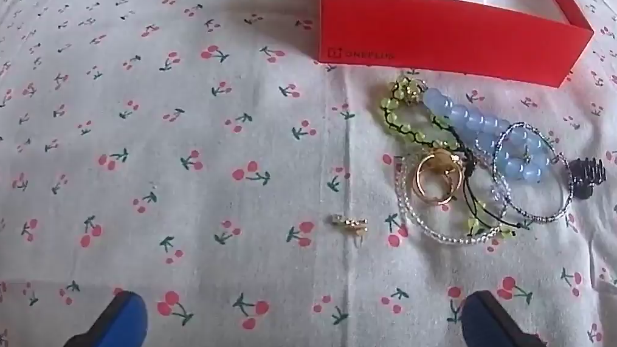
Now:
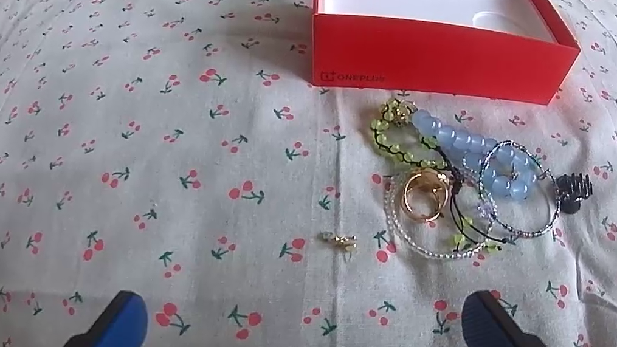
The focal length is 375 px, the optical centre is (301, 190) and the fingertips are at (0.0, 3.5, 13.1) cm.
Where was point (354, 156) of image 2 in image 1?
[364, 135]
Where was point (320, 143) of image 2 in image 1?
[328, 121]
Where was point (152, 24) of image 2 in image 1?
[151, 1]
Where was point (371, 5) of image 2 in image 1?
out of view
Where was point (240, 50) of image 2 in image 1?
[243, 26]
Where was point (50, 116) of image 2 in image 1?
[45, 97]
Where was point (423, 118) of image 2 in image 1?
[435, 97]
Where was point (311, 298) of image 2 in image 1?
[321, 285]
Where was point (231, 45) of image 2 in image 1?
[233, 21]
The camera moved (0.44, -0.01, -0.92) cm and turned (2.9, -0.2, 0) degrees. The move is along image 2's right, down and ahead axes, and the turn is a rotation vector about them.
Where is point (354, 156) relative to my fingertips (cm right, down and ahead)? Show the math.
Same point in image 1: (364, 135)
Lens distortion: small
With the camera's turn undone = (364, 135) rotated by (-2.9, 0.2, 0) degrees = (365, 154)
Parallax in x = 365 - 354 = 11 px
Pixels from centre = 365 - 301 = 64 px
Depth = (focal length · move right - pixels from centre · move ahead) / parallax = (375 · 0.44 - 64 · (-0.92)) / 11 = (165 - (-58.88)) / 11 = 223.88 / 11 = 20.4 cm
Right of the camera = (x - centre x) · depth / focal length = (354 - 301) · 20.4 / 375 = 2.9 cm
Down from the camera = (y - centre y) · depth / focal length = (156 - 190) · 20.4 / 375 = -1.8 cm
Offset = (right, down, depth) - fingertips = (2.9, -1.8, 20.4) - (0.0, 3.5, 13.1) = (2.9, -5.3, 7.3) cm
Is that point where the fingertips would close? no
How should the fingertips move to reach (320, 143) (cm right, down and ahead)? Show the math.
Same point in image 1: (328, 121)
Lens distortion: small
With the camera's turn undone = (328, 121) rotated by (-2.9, 0.2, 0) degrees = (329, 140)
Parallax in x = 329 - 320 = 9 px, too small to triangulate
Estimated depth ≈ 21.1 cm
Right of the camera = (x - centre x) · depth / focal length = (320 - 301) · 21.1 / 375 = 1.1 cm
Down from the camera = (y - centre y) · depth / focal length = (143 - 190) · 21.1 / 375 = -2.6 cm
Offset = (right, down, depth) - fingertips = (1.1, -2.6, 21.1) - (0.0, 3.5, 13.1) = (1.1, -6.1, 8.0) cm
Is that point where the fingertips would close? no
